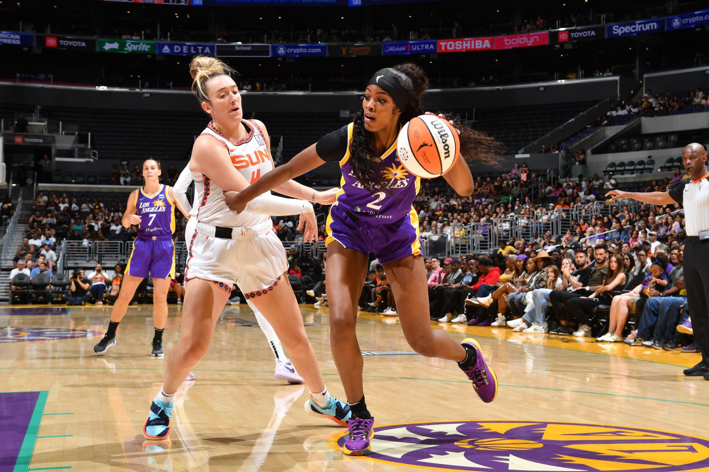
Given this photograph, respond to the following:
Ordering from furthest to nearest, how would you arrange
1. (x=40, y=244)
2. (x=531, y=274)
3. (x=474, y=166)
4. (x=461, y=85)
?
(x=461, y=85)
(x=474, y=166)
(x=40, y=244)
(x=531, y=274)

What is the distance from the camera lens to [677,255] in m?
9.16

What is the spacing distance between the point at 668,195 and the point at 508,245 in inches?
398

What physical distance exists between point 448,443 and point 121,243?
1935cm

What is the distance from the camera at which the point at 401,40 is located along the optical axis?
108 ft

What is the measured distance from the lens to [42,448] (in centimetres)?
352

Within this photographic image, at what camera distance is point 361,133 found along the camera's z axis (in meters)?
3.42

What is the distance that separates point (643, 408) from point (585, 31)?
28.6 metres

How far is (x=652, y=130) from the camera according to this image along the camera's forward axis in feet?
88.3

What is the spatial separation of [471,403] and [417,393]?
540 mm

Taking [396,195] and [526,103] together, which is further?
[526,103]

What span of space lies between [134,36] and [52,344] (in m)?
27.8

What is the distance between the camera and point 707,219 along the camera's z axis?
19.3 feet

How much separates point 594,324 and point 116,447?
25.9ft

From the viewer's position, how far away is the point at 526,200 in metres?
22.7

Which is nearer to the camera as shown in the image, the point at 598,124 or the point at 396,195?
the point at 396,195

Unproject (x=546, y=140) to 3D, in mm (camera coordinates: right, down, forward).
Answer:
(8346, -4161, 29281)

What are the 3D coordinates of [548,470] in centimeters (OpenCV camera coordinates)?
(87, 105, 301)

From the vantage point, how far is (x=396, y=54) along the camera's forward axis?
33.0m

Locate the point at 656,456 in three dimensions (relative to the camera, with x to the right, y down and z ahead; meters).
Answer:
(1.47, 1.08, 3.27)

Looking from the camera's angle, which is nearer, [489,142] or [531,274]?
[489,142]

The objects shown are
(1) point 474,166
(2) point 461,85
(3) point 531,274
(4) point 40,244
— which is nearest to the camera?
(3) point 531,274

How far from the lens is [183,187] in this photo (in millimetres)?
6152
